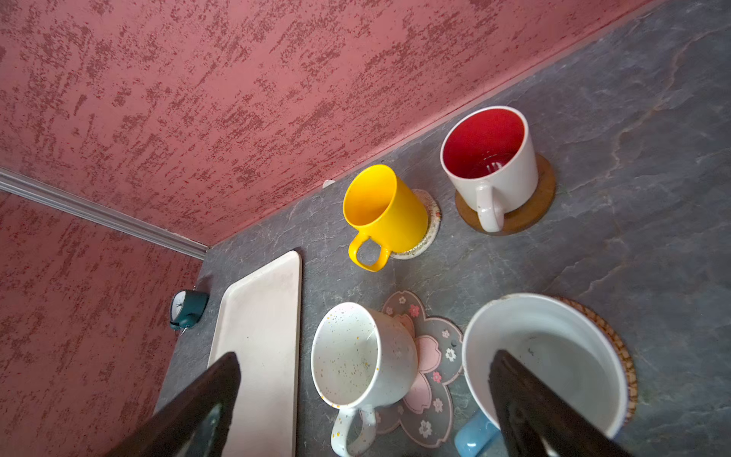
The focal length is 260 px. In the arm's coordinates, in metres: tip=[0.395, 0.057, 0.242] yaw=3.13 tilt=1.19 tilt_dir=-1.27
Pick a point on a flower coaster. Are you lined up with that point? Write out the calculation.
Flower coaster: pixel (431, 356)
Going straight down, the gripper lands at: (465, 387)
Offset right in the image ~ -0.064 m
Offset up in the image ~ 0.037 m
Image right, in the arm's axes = (cos(yaw), sin(yaw)) = (cos(3.13), sin(3.13)) = (-1.000, 0.012)
Image up, in the arm's axes = (-sin(yaw), cos(yaw)) = (-0.012, -1.000)
Move = offset right * image right + offset up * image up = -0.064 * (-1.000, 0.012) + 0.037 * (-0.012, -1.000) = (0.064, -0.038) m
New position = tip + move = (0.395, 0.057) + (0.064, -0.038) = (0.459, 0.019) m
Length of the move = sqrt(0.064**2 + (-0.038)**2) = 0.074 m
Lined up (within 0.02 m)? 0.074 >= 0.02, so no
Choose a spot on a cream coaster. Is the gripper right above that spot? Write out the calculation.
Cream coaster: pixel (434, 221)
Going straight down, the gripper lands at: (465, 387)
Offset right in the image ~ -0.027 m
Offset up in the image ~ 0.193 m
Image right, in the arm's axes = (cos(yaw), sin(yaw)) = (cos(3.13), sin(3.13)) = (-1.000, 0.012)
Image up, in the arm's axes = (-sin(yaw), cos(yaw)) = (-0.012, -1.000)
Move = offset right * image right + offset up * image up = -0.027 * (-1.000, 0.012) + 0.193 * (-0.012, -1.000) = (0.025, -0.193) m
New position = tip + move = (0.395, 0.057) + (0.025, -0.193) = (0.420, -0.136) m
Length of the move = sqrt(0.025**2 + (-0.193)**2) = 0.195 m
Lined up (within 0.02 m)? 0.195 >= 0.02, so no
